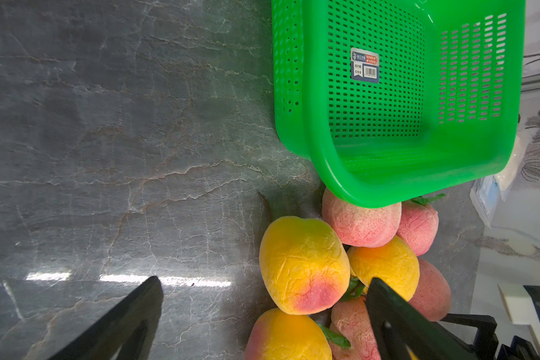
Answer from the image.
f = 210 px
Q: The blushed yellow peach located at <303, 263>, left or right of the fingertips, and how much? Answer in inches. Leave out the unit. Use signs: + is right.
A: 1.3
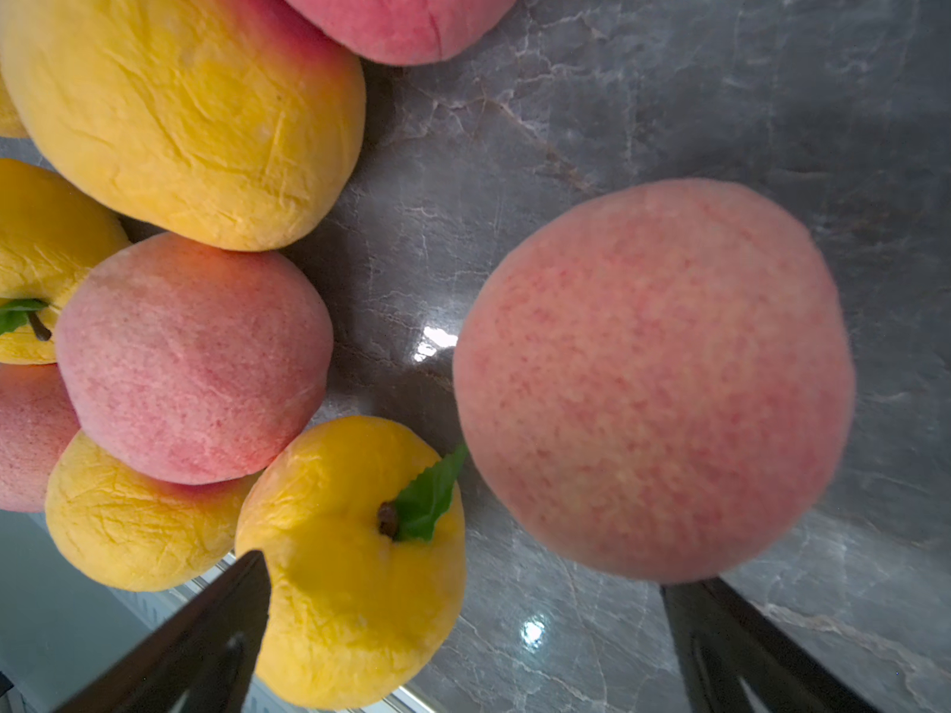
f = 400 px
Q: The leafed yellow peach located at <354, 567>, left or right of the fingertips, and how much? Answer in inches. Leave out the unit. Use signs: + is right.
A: -1.2
